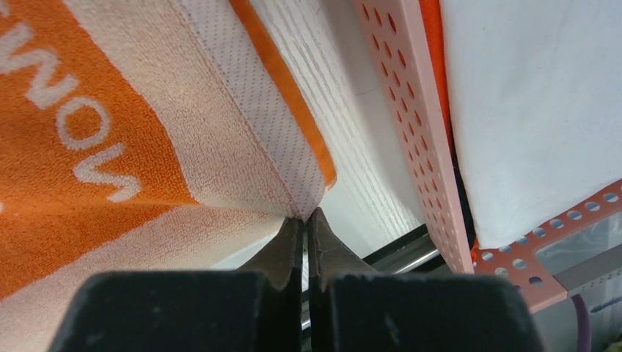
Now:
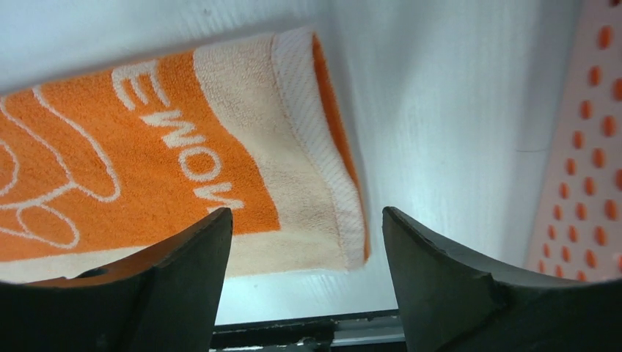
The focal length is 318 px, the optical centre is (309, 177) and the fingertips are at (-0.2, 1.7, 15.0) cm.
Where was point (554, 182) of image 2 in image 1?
[394, 112]
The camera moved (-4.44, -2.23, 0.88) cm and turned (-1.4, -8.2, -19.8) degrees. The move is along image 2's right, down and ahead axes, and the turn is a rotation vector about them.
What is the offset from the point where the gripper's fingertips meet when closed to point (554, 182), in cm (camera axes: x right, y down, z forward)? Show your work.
Match in image 1: (394, 112)
Lens distortion: small
Corrected for the turn = (394, 112) rotated by (1.4, 8.2, 19.8) degrees = (465, 143)
Disparity in x = 465 - 554 = -89 px
Pixels from centre = 465 - 309 = 156 px
Depth = (focal length * move right - pixels from centre * move ahead) / disparity = (318 * (-4.44) - 156 * 0.88) / (-89) = (-1411.92 - 137.28) / (-89) = -1549.2 / (-89) = 17.4 cm
Right of the camera: about 13.6 cm
Down from the camera: about 0.3 cm
From the fingertips = (right, down, depth) - fingertips = (13.6, 0.3, 17.4) - (-0.2, 1.7, 15.0) = (13.8, -1.4, 2.4) cm
Would the fingertips close on that exact spot? no
